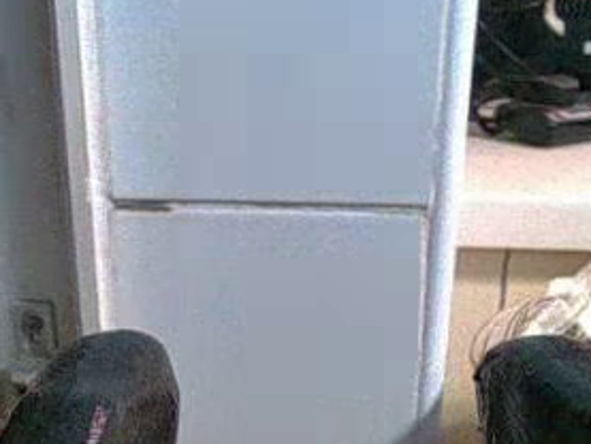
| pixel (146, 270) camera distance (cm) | 34.8 |
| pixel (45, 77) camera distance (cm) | 31.6 |
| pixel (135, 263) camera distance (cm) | 34.7 |
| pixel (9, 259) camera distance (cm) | 33.8 |
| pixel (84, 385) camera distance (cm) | 7.8 |
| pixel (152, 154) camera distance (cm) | 33.3 |
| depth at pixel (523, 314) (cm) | 37.4 |
